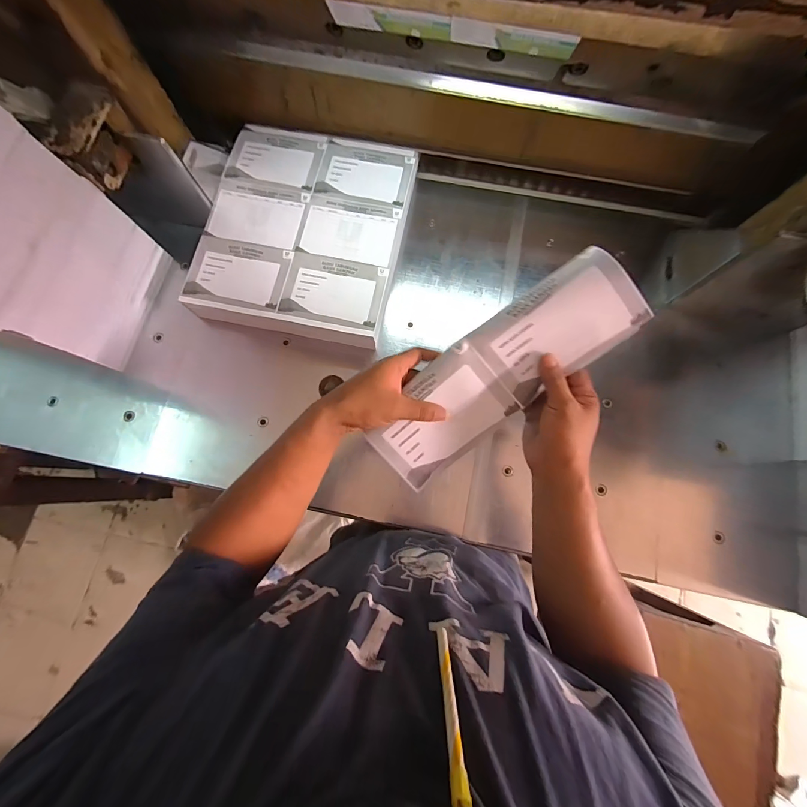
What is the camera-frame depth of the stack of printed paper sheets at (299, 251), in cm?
58.1
